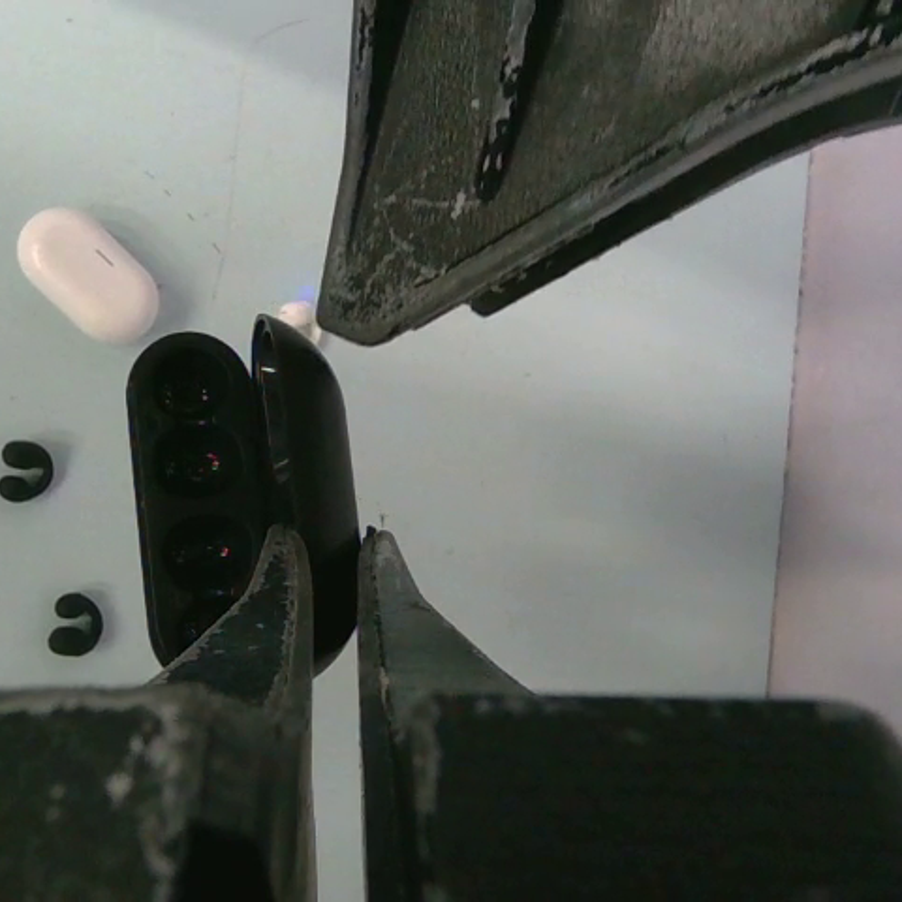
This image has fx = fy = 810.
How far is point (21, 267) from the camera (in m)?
0.360
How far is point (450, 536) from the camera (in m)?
0.432
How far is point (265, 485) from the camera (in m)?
0.147
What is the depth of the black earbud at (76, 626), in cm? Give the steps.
True size ~ 2.7 cm
Opposite edges: (76, 592), (76, 654)
Size in the image = 654 - 592 = 62 px
Depth = focal length * true size / size in the image = 810 * 2.7 / 62 = 35.3 cm
